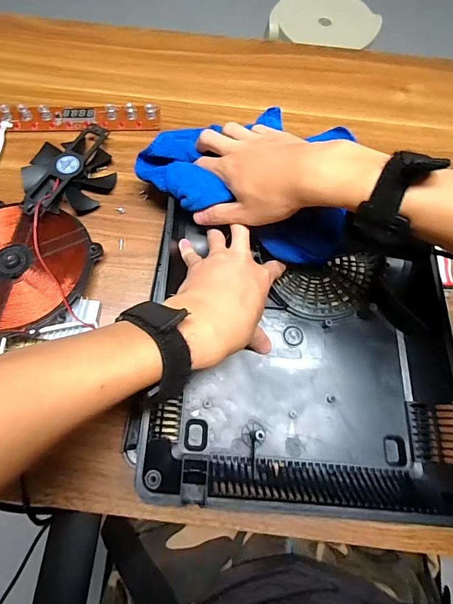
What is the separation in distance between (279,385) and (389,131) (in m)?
0.36

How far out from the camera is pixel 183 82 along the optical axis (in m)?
0.52

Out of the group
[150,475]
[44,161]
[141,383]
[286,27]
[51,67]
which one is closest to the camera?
[141,383]

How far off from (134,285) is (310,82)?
36.8 cm

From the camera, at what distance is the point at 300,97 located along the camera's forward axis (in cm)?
52.1

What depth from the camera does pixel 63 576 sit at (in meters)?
0.45

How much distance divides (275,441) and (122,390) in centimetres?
20.3

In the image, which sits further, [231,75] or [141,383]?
[231,75]

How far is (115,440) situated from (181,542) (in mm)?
163

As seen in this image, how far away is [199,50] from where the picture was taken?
0.54 m

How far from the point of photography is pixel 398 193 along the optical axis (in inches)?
10.66

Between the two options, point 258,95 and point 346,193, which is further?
point 258,95

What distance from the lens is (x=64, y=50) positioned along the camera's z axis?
1.675 feet

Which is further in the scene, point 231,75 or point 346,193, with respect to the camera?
point 231,75

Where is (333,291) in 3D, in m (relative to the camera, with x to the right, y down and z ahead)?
(0.112, -0.014, 0.438)

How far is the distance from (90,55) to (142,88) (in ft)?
0.33

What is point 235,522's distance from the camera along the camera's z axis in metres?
0.40

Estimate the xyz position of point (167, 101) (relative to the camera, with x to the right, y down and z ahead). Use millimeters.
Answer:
(-79, -270, 502)

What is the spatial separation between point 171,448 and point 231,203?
0.23 meters

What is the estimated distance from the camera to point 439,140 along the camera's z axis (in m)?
0.52

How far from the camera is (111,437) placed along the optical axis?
1.315ft

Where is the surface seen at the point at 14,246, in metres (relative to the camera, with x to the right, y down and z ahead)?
(-0.221, -0.058, 0.403)

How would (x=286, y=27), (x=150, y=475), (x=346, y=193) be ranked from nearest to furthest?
(x=346, y=193) → (x=150, y=475) → (x=286, y=27)
